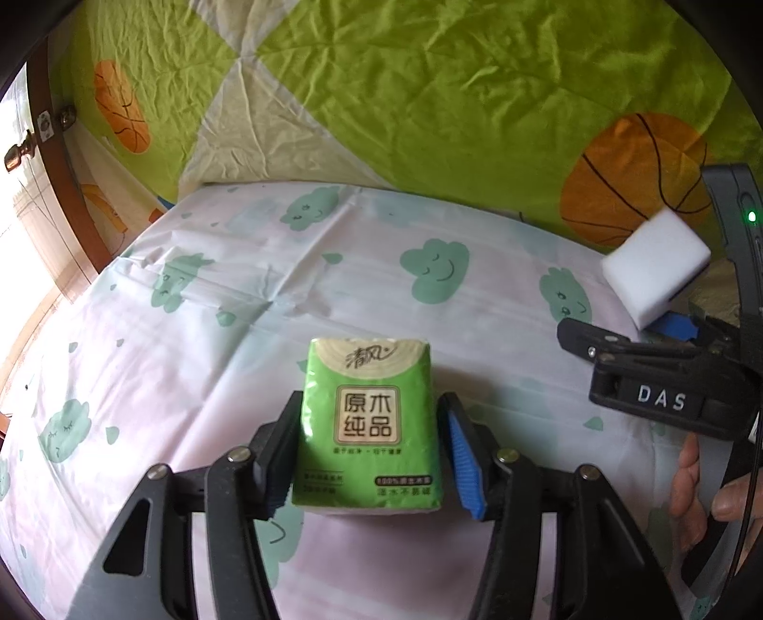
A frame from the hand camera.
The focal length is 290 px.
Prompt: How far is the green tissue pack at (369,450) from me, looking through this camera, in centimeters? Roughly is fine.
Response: Roughly 9 cm.

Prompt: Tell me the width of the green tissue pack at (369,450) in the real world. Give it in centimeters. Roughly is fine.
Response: Approximately 5 cm.

